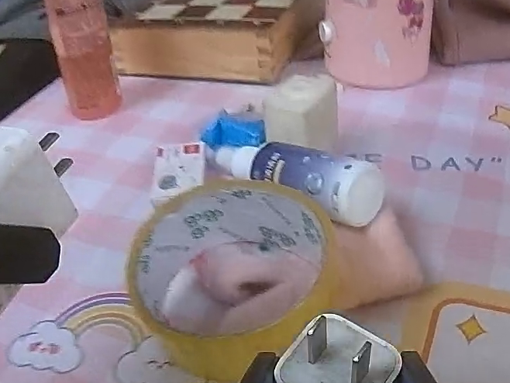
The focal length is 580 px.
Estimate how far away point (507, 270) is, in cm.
30.5
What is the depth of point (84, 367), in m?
0.254
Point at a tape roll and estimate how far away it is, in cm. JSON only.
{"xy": [229, 271], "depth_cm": 27.7}
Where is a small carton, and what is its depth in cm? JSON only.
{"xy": [179, 170], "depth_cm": 34.3}
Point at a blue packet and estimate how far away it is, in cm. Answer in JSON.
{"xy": [233, 131], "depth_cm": 36.8}
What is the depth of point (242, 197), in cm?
26.9
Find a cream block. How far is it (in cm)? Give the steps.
Position in the image: (303, 108)
Edge pixels: (262, 112), (337, 112)
Apparent span = 337 - 262 = 75 px
Physical span: about 4.6 cm
Depth = focal length * physical span / apparent span = 580 * 4.6 / 75 = 35.6 cm
